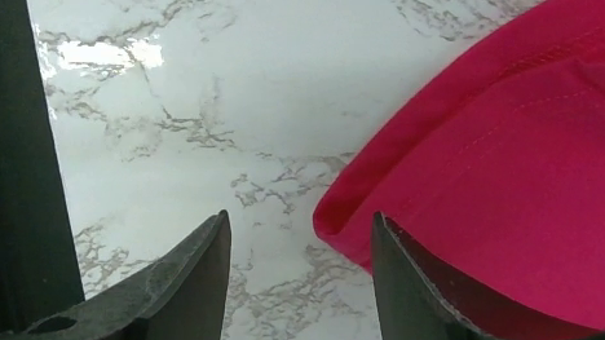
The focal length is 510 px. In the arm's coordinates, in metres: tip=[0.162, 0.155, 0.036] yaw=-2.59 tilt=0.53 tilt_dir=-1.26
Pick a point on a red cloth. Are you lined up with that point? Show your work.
Red cloth: at (553, 166)
Going straight down, the gripper lands at: (288, 193)
Offset right in the image ≈ 0.094 m
Offset up in the image ≈ 0.006 m
Image right, in the arm's axes = (cos(yaw), sin(yaw)) = (cos(-2.59), sin(-2.59)) = (-0.852, -0.524)
Image up, in the arm's axes = (-sin(yaw), cos(yaw)) = (0.524, -0.852)
Move = offset right * image right + offset up * image up = 0.094 * (-0.852, -0.524) + 0.006 * (0.524, -0.852) = (-0.077, -0.054) m
Target = tip + move = (0.162, 0.155) + (-0.077, -0.054) = (0.085, 0.101) m
Distance to move = sqrt((-0.077)^2 + (-0.054)^2) = 0.094 m
Lined up (within 0.02 m)? 0.094 >= 0.02, so no
